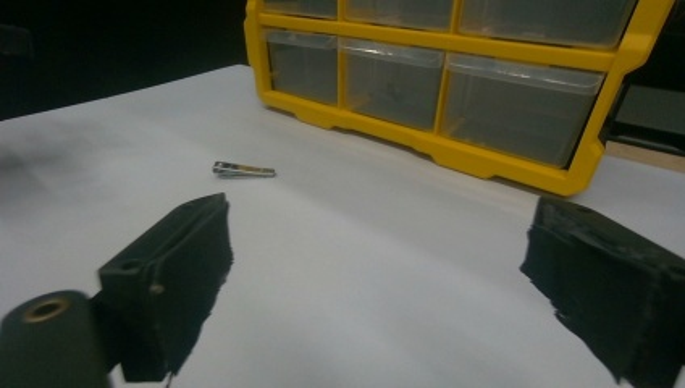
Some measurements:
Query: For point [160, 168] and point [361, 311], which is farther from the camera?
Result: point [160, 168]
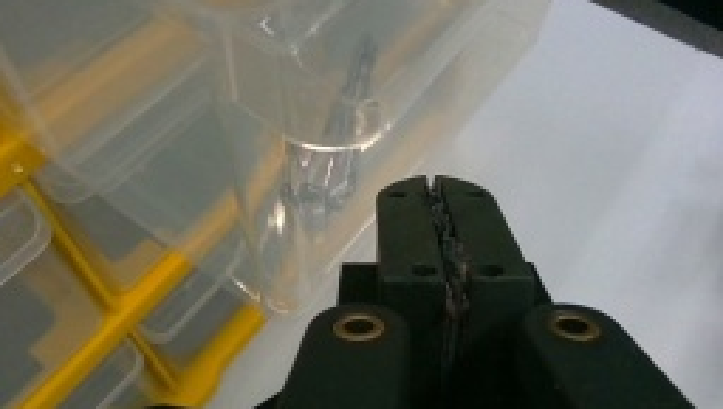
Query: For point [88, 263] and point [216, 376], which is farther from the camera?
Result: point [216, 376]
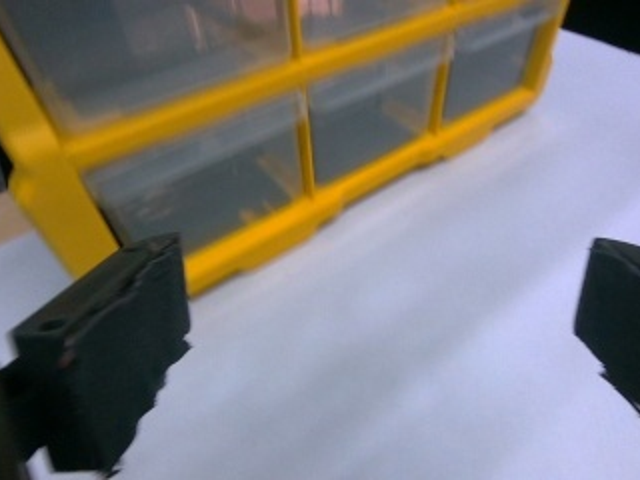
Query: For point [153, 371] and point [453, 311], which is farther from the camera?
Result: point [453, 311]
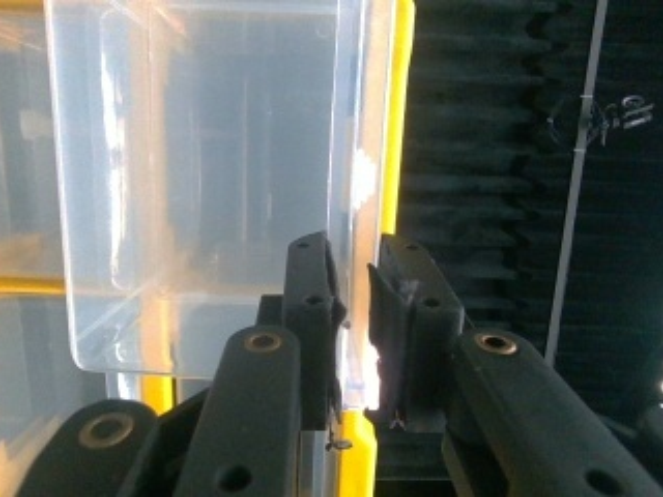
Query: For point [626, 25] and point [19, 365], which is farther from the camera?
Result: point [626, 25]
